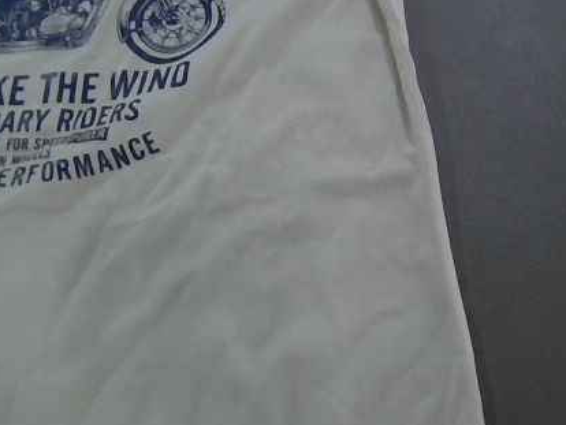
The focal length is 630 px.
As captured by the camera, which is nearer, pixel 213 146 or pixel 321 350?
pixel 321 350

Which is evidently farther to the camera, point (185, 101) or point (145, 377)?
point (185, 101)

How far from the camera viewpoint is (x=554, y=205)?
0.830ft

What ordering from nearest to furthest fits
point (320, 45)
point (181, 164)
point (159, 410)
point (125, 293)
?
1. point (159, 410)
2. point (125, 293)
3. point (181, 164)
4. point (320, 45)

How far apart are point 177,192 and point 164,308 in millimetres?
51

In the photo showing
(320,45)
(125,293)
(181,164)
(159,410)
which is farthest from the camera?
(320,45)

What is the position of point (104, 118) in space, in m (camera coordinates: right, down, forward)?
(-0.080, -0.042, 0.293)

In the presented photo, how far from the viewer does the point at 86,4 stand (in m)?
0.326

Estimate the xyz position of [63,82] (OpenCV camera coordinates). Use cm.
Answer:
(-10.2, -6.0, 30.7)

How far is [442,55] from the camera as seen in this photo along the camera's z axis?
0.290 meters

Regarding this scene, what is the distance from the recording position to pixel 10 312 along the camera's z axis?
0.848 feet

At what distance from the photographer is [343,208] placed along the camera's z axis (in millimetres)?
265

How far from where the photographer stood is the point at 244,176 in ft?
0.902

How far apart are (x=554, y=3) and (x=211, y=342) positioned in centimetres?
22.1

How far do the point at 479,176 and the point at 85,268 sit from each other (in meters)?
0.167

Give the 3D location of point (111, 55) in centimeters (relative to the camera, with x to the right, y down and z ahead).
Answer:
(-8.1, -7.5, 31.2)

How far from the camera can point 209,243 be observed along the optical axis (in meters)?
0.263

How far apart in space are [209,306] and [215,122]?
85 millimetres

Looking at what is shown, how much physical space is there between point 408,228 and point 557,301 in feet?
0.212

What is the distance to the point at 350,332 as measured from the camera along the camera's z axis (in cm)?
24.2

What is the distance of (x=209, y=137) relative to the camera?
28.4cm

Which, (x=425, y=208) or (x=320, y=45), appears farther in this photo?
(x=320, y=45)

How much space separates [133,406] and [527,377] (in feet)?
0.483
